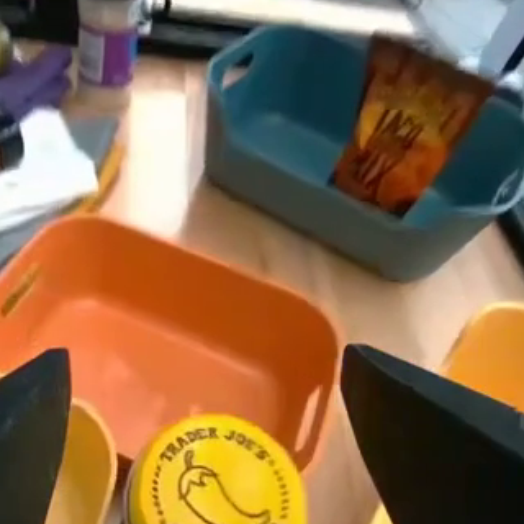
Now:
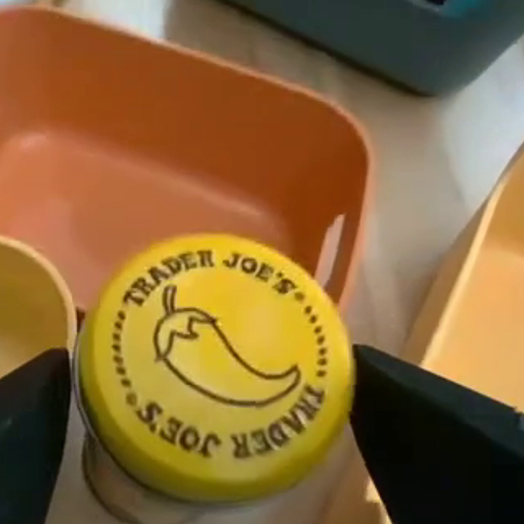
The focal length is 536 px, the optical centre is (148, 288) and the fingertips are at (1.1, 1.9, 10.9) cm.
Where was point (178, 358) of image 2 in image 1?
[193, 498]
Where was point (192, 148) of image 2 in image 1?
[209, 321]
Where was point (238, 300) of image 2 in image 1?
[232, 462]
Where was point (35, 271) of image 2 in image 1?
[87, 421]
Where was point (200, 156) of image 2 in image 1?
[215, 327]
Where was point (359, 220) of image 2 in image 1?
[329, 394]
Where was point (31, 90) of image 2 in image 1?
[85, 269]
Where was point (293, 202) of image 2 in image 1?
[284, 371]
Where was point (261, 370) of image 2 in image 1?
[244, 511]
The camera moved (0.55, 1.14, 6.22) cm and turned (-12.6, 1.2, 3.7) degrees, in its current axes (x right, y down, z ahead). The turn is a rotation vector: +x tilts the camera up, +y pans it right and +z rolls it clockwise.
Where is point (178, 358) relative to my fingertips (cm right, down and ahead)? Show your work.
Match in image 1: (193, 498)
Lens distortion: small, but the parallax is too slight for a reliable depth
Estimated depth ≈ 9.0 cm
Right of the camera = (x − centre x) × depth / focal length = (178 − 148) × 9.0 / 536 = 0.5 cm
Down from the camera = (y − centre y) × depth / focal length = (358 − 288) × 9.0 / 536 = 1.2 cm
From the fingertips = (right, down, depth) − fingertips = (0.5, 1.2, 9.0) − (1.1, 1.9, 10.9) = (-0.6, -0.7, -1.9) cm
Between the fingers? maybe
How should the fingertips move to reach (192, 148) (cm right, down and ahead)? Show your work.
Match in image 1: (209, 321)
Lens distortion: small
With the camera's turn undone = (209, 321) rotated by (12.6, -1.2, -3.7) degrees = (196, 199)
Parallax in y = 199 − 148 = 51 px
Pixels from centre = 199 − 288 = -89 px
Depth = (focal length × move down − pixels from centre × move ahead) / parallax = (536 × 1.14 − (-89) × 6.22) / 51 = (611.04 − (-553.58)) / 51 = 1164.62 / 51 = 22.8 cm
Right of the camera = (x − centre x) × depth / focal length = (192 − 148) × 22.8 / 536 = 1.9 cm
Down from the camera = (y − centre y) × depth / focal length = (148 − 288) × 22.8 / 536 = -6.0 cm
From the fingertips = (right, down, depth) − fingertips = (1.9, -6.0, 22.8) − (1.1, 1.9, 10.9) = (0.8, -7.9, 11.9) cm
Between the fingers? no
